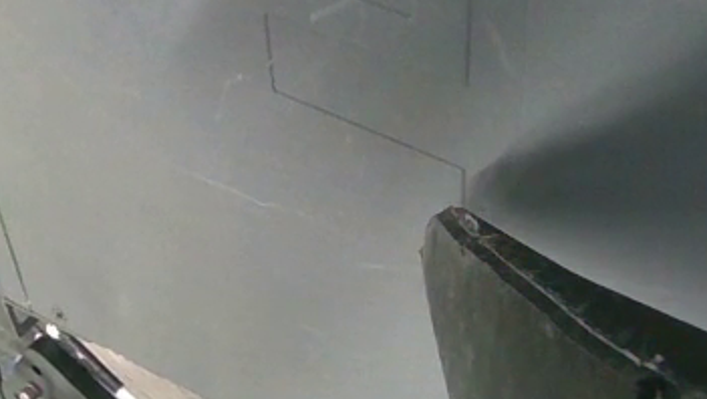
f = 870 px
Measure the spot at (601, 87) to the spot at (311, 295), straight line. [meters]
Estimated: 0.086 m.

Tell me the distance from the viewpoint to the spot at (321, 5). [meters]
0.148 m from the camera.

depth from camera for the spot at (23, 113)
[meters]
Around 0.211 m.

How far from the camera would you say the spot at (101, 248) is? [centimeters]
About 22.9 cm from the camera.

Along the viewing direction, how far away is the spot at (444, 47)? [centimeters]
Somewhere near 14.2 cm.

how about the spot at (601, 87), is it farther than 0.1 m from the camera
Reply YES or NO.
YES

